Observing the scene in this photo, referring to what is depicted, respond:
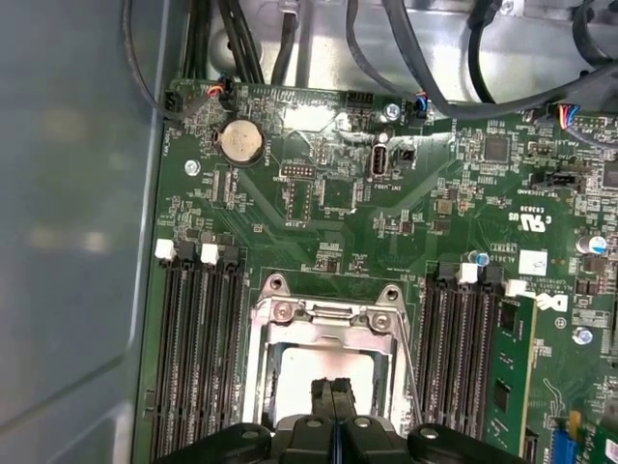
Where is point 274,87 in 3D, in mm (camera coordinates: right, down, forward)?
(-16, -73, 188)

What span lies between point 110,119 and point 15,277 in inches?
2.75

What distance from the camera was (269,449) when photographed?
0.101m

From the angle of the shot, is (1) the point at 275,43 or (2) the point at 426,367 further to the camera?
(1) the point at 275,43

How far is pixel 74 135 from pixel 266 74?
0.108m

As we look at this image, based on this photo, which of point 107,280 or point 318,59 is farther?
point 318,59

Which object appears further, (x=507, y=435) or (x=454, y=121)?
(x=454, y=121)

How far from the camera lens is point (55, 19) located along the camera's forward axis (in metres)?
0.113

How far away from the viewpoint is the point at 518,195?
184 millimetres

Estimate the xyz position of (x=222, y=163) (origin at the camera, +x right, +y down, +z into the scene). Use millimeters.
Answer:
(-41, -35, 188)

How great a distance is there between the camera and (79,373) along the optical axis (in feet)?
0.462

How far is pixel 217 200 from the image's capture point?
18.7 cm

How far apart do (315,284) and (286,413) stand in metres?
0.061

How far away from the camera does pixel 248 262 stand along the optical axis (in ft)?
0.611

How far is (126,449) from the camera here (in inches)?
7.25

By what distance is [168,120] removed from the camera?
0.183 m

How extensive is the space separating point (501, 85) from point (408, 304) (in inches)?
4.85
